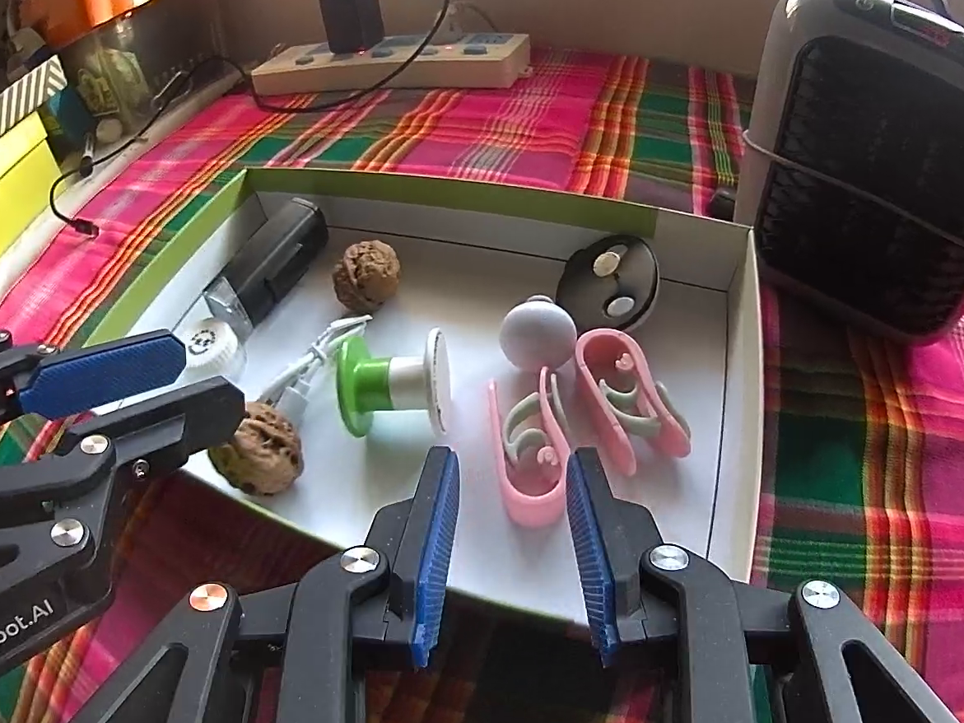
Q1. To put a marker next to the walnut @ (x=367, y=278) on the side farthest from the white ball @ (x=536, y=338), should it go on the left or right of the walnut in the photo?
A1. left

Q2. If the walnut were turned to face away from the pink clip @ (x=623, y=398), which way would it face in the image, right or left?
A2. left

